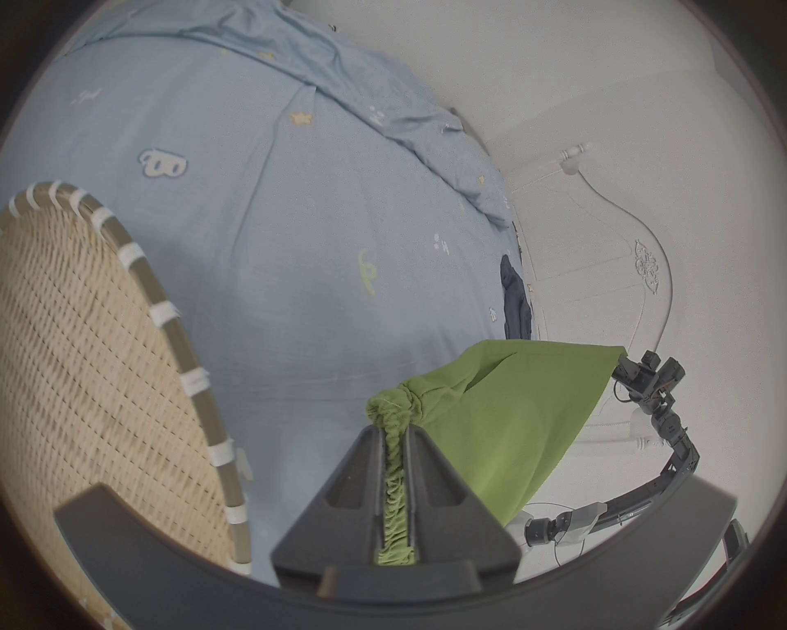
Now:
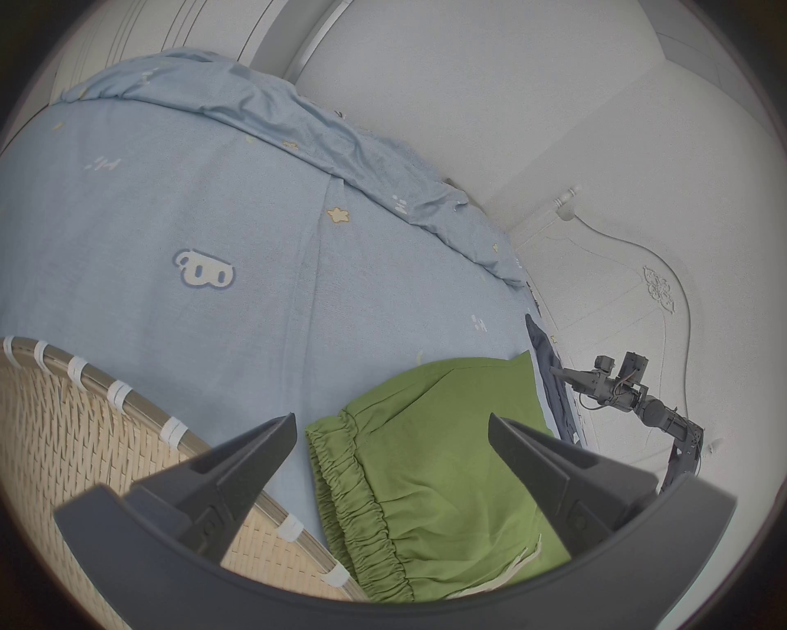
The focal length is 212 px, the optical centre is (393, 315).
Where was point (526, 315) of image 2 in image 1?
[504, 256]
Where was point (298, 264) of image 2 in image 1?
[247, 158]
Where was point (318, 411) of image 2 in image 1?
[242, 281]
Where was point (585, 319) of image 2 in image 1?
[565, 275]
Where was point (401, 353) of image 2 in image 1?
[339, 246]
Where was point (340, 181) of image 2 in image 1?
[312, 88]
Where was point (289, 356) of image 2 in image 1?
[223, 232]
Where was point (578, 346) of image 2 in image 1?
[552, 300]
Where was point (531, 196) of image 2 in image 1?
[538, 143]
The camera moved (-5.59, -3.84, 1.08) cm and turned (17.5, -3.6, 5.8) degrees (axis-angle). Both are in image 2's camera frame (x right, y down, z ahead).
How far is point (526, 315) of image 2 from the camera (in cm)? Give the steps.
Same point in image 1: (504, 256)
Lens distortion: too large to triangulate
Depth ≈ 68.5 cm
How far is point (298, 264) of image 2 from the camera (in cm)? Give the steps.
Same point in image 1: (247, 158)
Lens distortion: too large to triangulate
Depth ≈ 19.2 cm
